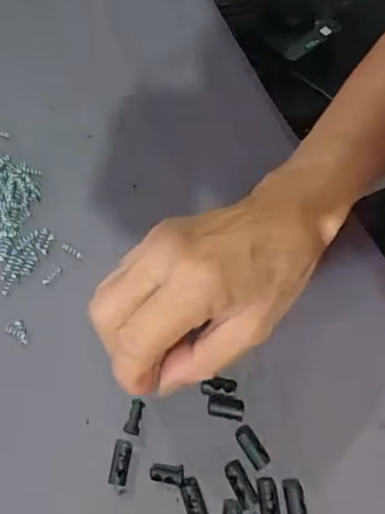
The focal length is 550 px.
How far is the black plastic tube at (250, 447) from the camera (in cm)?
28.0
